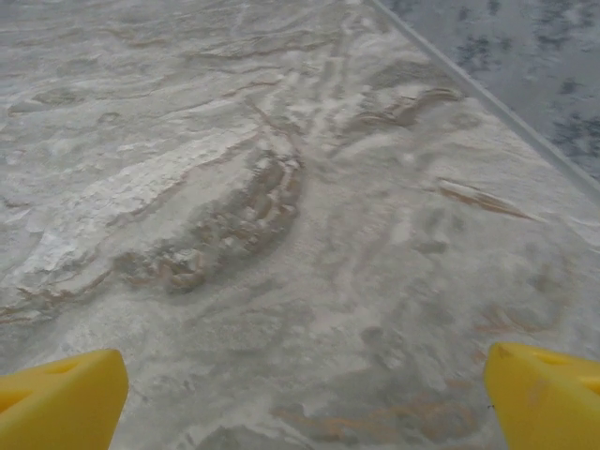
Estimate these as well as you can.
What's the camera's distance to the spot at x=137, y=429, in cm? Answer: 14.5cm from the camera.
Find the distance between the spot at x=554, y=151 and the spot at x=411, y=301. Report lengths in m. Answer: I'd say 0.140m.
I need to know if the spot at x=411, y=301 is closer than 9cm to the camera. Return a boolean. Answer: False
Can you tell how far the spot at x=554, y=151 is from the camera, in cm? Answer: 22.1cm from the camera.
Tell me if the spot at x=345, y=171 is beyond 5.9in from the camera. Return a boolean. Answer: True
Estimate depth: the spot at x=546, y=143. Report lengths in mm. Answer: That's 225mm.
